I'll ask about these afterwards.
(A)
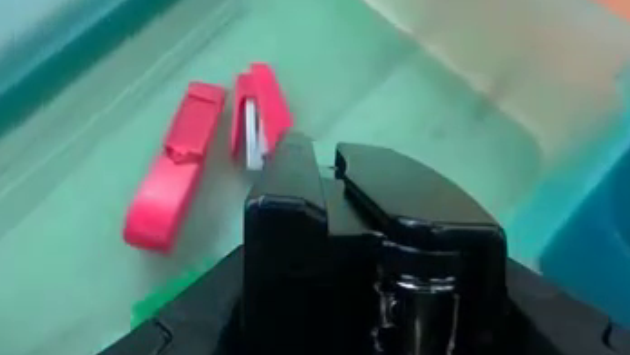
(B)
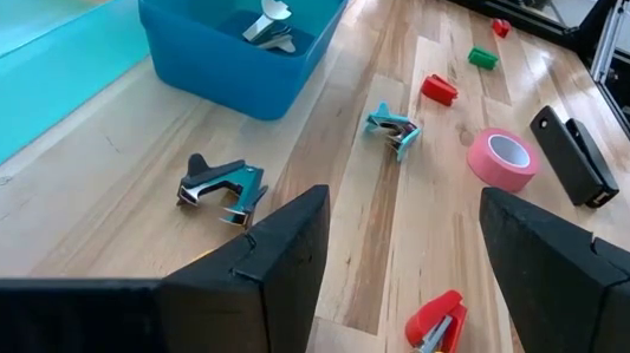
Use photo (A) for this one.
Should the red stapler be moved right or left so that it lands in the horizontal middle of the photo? Right
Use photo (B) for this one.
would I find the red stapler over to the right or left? Right
